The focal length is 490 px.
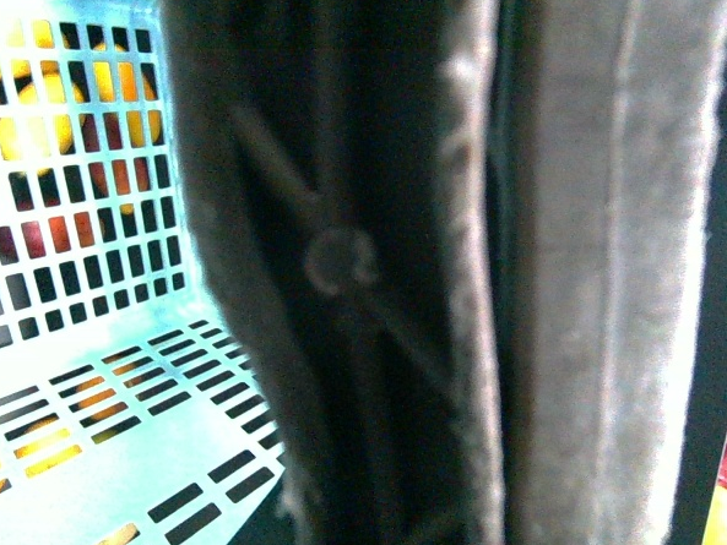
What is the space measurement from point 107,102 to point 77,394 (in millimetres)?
163

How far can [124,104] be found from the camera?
0.894ft

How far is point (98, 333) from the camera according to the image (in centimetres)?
29.5

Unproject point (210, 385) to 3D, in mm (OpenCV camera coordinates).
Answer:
(-88, 65, 278)

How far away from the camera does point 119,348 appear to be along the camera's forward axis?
305 mm

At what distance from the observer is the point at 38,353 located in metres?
0.27

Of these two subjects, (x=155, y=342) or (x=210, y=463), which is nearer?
(x=210, y=463)

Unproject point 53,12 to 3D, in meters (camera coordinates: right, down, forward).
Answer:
(-0.154, -0.129, 0.240)

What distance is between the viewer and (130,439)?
23.7 cm

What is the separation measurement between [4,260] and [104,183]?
6.6 centimetres

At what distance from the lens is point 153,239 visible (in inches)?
12.10

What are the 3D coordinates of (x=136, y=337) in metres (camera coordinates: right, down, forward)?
(-0.147, 0.042, 0.312)

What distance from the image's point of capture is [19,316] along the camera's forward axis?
26.4 centimetres

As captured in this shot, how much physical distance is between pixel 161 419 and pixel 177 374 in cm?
3.7

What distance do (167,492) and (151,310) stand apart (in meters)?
0.14

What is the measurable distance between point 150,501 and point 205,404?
6.3cm

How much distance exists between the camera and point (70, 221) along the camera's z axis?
26.8 cm

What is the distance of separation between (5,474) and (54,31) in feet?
0.70

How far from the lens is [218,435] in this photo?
0.791ft
